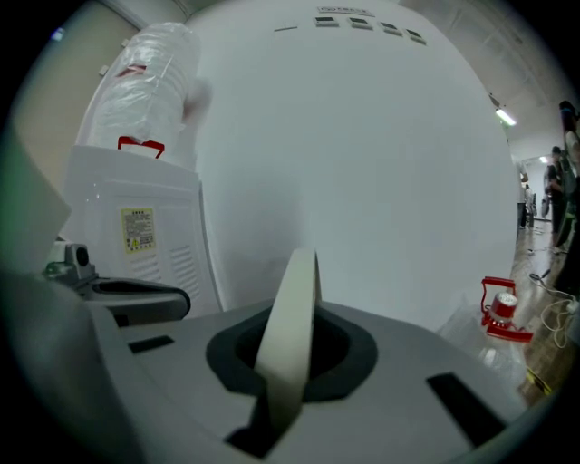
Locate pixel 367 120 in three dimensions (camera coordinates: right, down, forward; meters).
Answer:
(0.167, -0.246, 0.231)

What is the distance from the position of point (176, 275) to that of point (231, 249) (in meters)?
0.13

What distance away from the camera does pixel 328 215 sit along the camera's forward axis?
27.1cm

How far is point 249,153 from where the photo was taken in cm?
27.6

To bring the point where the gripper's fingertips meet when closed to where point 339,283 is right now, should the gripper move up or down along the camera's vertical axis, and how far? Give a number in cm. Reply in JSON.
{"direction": "down", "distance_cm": 6.4}

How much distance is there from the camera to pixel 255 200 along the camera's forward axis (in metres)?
0.29

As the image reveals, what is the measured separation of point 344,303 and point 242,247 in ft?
0.90

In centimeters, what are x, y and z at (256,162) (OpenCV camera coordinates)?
(-8.0, -14.9, 27.7)

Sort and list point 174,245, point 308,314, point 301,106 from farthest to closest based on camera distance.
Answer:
point 301,106 → point 174,245 → point 308,314

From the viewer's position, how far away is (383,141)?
0.766 feet

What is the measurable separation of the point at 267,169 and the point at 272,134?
84mm

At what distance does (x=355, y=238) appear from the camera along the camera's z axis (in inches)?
10.57

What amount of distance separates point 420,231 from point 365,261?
149 millimetres

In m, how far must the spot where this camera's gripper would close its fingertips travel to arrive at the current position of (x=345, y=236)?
0.21

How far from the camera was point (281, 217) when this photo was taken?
0.932 ft

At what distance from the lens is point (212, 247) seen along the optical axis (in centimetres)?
31.6

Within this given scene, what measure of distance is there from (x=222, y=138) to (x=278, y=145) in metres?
0.15

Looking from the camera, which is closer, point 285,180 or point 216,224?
point 285,180

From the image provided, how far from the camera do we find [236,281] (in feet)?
1.04

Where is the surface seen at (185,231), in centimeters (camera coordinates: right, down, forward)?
(-23.2, 0.2, 25.2)

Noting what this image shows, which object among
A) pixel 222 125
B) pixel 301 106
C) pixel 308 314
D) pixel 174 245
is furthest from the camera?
pixel 222 125

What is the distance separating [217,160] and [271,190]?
16.5 cm

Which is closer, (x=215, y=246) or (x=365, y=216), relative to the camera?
(x=365, y=216)

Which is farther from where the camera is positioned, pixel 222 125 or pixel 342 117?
pixel 222 125

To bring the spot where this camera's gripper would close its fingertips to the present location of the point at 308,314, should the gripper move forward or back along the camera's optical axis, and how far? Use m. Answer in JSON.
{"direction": "back", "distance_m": 0.041}

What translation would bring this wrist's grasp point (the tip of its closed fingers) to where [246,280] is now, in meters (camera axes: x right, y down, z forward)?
(-0.106, 0.069, 0.206)

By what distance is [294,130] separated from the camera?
0.26m
